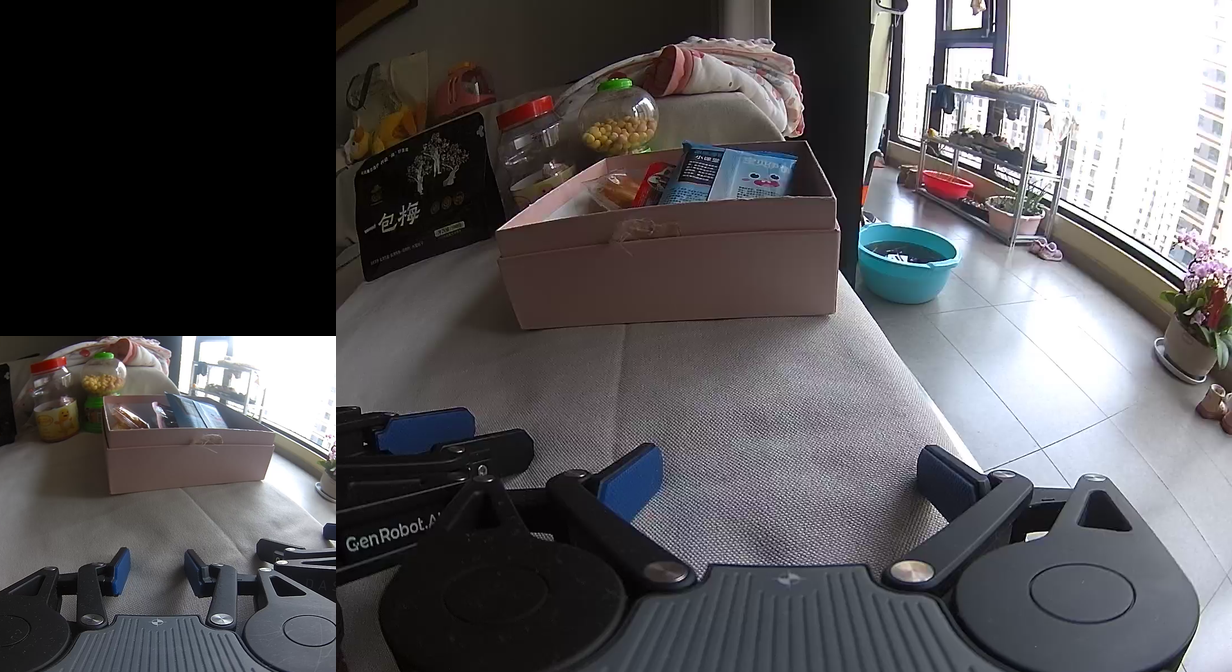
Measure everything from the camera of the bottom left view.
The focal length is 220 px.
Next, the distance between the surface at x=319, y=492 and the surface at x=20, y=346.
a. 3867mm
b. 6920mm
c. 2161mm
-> c
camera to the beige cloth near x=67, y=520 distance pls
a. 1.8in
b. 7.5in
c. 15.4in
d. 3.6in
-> b
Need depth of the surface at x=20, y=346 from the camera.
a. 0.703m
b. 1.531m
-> a
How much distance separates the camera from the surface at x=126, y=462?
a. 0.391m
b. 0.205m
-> b
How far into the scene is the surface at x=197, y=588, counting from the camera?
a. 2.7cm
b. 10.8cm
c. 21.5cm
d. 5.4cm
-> b
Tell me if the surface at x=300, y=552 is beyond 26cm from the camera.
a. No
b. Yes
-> a
